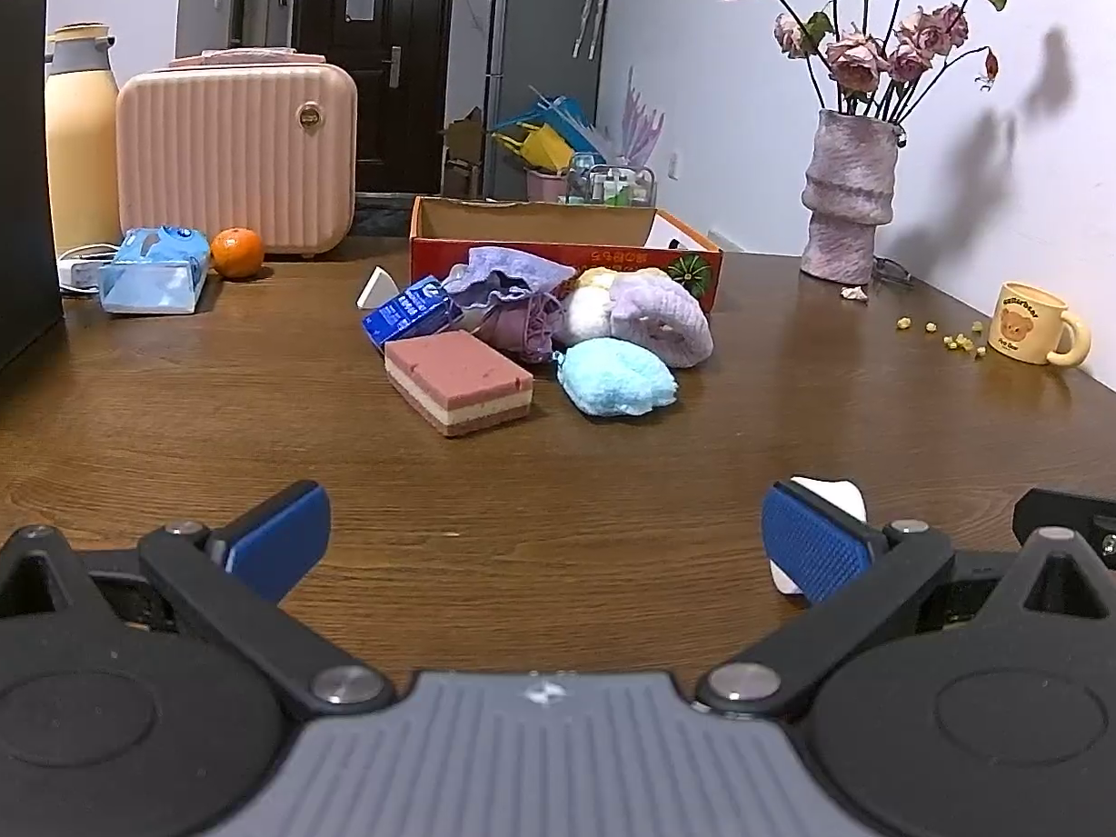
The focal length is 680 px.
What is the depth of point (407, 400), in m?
0.496
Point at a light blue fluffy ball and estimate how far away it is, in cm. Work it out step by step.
Pixel: (604, 374)
Opposite edges: (558, 376), (672, 376)
Span in the image = 672 - 558 = 114 px
Actual span ~ 8.8 cm
Distance from the camera = focal length * actual span / span in the image = 680 * 8.8 / 114 = 52.5 cm
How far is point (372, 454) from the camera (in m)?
0.424
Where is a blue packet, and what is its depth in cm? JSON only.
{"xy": [154, 273], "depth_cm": 58.9}
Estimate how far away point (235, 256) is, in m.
0.709
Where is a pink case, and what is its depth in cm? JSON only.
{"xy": [235, 137], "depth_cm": 73.2}
